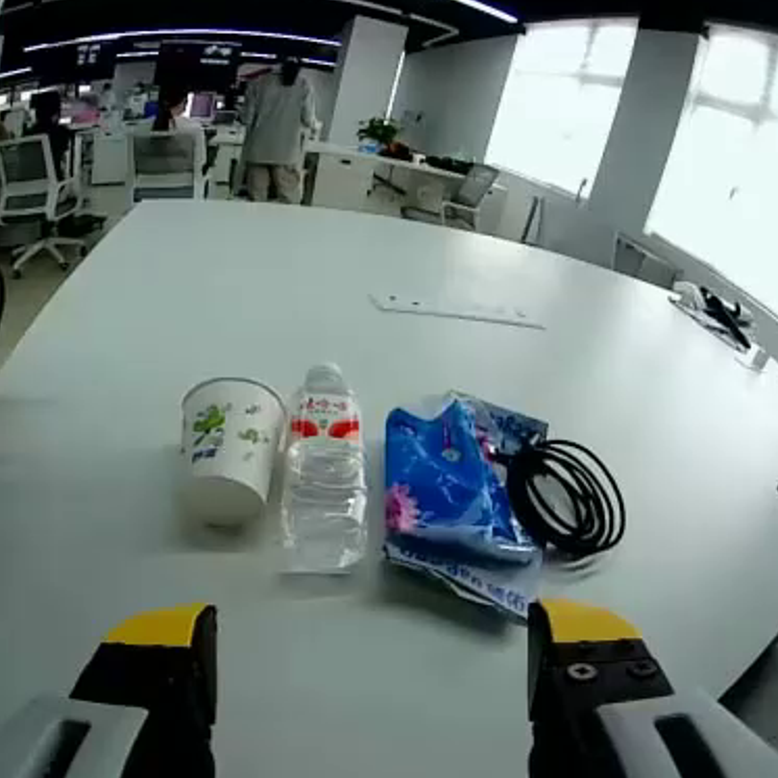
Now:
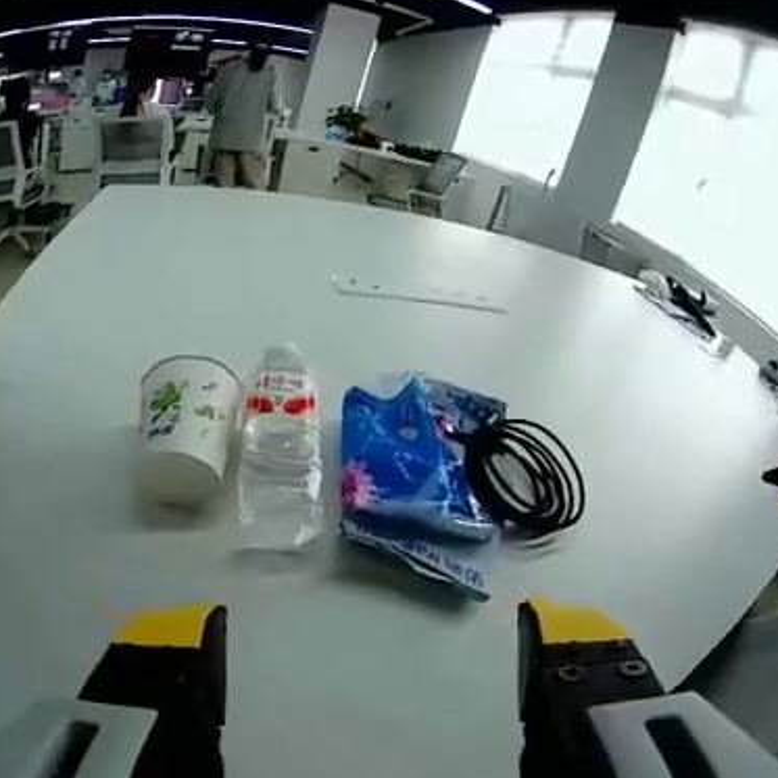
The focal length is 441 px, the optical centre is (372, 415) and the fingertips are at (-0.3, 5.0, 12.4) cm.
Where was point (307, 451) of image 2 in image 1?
[351, 474]
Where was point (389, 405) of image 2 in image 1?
[431, 426]
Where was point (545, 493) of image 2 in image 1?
[586, 514]
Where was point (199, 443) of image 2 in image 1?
[243, 467]
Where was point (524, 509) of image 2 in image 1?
[565, 532]
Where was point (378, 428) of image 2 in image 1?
[421, 450]
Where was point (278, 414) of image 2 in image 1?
[322, 437]
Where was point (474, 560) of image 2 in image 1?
[516, 583]
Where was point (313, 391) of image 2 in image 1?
[357, 413]
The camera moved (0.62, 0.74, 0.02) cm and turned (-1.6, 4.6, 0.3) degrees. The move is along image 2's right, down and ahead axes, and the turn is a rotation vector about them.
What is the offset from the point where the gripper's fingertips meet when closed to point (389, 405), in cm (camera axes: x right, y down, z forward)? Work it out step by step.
Match in image 1: (431, 426)
Lens distortion: small
Corrected for the turn = (431, 426) rotated by (1.6, -4.6, -0.3) degrees = (395, 413)
Shift in y = 413 − 405 = 8 px, too small to triangulate
Depth by eye ≈ 35.1 cm
Right of the camera = (x − centre x) × depth ÷ focal length = (389 − 372) × 35.1 ÷ 441 = 1.4 cm
Down from the camera = (y − centre y) × depth ÷ focal length = (405 − 415) × 35.1 ÷ 441 = -0.8 cm
Offset = (right, down, depth) − fingertips = (1.4, -0.8, 35.1) − (-0.3, 5.0, 12.4) = (1.7, -5.8, 22.7) cm
Would closing now pinch that exact spot? no
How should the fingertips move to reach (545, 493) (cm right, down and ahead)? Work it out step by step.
Match in image 1: (586, 514)
Lens distortion: too large to triangulate
Depth by eye ≈ 34.7 cm
Right of the camera ≈ 14.6 cm
Down from the camera ≈ 6.6 cm
Offset = (right, down, depth) − fingertips = (14.6, 6.6, 34.7) − (-0.3, 5.0, 12.4) = (14.9, 1.6, 22.3) cm
Would closing now pinch that exact spot? no
